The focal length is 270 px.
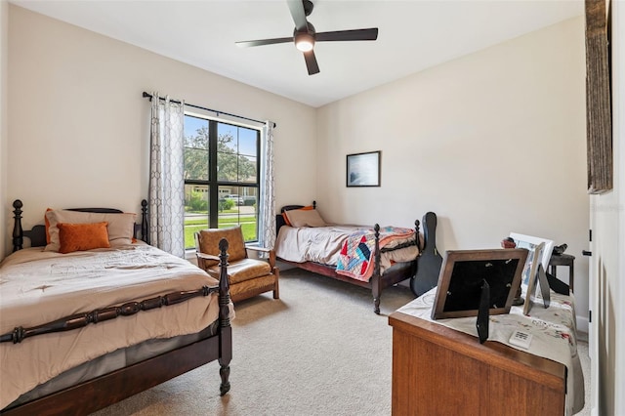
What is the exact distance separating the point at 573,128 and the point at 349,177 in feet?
9.09

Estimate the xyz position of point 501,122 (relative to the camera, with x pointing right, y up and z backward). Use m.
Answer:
(2.11, 0.96, -3.05)

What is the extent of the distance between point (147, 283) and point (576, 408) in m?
1.90

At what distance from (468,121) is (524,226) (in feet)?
4.45

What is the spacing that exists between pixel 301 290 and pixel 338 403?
207 cm

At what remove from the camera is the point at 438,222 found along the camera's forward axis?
3.56 m

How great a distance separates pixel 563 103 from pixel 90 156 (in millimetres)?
4850

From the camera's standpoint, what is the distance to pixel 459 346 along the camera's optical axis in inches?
36.9

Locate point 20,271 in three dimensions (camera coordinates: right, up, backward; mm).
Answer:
(-1922, -422, -1798)

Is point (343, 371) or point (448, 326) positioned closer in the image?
point (448, 326)

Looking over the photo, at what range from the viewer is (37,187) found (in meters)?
2.63

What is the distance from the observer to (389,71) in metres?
3.74

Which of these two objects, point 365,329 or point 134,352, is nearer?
point 134,352

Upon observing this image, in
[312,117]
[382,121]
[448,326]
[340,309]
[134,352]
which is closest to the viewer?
[448,326]

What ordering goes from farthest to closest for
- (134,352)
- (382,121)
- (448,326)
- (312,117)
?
(312,117) → (382,121) → (134,352) → (448,326)

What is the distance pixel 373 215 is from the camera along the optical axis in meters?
4.32

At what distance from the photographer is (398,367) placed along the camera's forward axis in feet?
3.62

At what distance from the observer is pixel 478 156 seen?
3.22 metres

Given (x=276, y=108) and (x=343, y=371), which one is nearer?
(x=343, y=371)

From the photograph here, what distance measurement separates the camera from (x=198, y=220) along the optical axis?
384cm

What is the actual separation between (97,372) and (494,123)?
3995 mm

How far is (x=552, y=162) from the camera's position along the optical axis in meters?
2.73

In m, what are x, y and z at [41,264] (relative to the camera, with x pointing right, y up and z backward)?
(-1.99, -0.41, -2.01)
